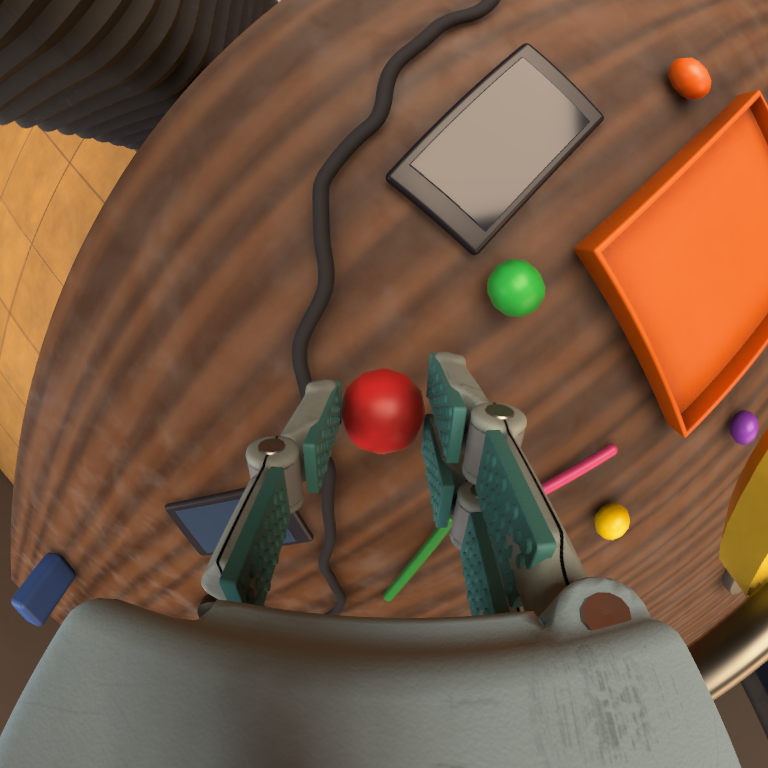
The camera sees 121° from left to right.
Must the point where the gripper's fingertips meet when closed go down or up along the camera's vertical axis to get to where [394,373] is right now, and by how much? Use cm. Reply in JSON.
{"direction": "up", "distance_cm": 1.9}

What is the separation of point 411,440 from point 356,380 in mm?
31

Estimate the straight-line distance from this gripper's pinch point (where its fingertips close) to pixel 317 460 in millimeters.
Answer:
34

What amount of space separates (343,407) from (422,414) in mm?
31

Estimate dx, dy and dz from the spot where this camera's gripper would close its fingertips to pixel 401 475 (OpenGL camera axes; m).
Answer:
(0.014, -0.054, -0.139)

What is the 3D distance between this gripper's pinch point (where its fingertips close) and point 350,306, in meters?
0.112

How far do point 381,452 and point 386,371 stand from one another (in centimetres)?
3.2

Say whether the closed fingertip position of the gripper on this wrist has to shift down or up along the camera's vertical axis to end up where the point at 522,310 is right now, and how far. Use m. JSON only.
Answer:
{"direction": "up", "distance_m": 0.055}

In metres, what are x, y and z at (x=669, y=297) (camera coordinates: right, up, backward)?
(0.205, 0.062, -0.201)

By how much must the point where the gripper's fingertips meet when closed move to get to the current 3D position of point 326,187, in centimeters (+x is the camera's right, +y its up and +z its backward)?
(-3.2, 12.7, -5.7)

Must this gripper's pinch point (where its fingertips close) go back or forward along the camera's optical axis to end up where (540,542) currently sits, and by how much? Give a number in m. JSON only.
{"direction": "back", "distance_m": 0.080}

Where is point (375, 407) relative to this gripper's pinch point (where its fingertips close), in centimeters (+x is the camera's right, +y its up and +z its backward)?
(-0.3, 0.6, 0.0)

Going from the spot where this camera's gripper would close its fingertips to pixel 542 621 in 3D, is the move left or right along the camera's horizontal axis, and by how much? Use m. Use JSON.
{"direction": "right", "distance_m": 0.021}

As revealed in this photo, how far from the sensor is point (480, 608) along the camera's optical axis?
0.232 feet

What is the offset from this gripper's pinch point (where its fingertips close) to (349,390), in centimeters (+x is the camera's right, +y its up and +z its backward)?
(-1.3, 1.2, -1.0)

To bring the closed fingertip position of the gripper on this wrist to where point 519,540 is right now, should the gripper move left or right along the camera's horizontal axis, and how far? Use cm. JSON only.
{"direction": "right", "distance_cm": 2.4}

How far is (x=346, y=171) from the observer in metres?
0.189

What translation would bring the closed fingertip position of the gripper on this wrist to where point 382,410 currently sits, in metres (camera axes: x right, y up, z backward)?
(0.000, 0.005, 0.000)

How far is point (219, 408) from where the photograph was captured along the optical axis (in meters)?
0.250

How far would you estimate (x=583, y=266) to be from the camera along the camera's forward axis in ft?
0.679
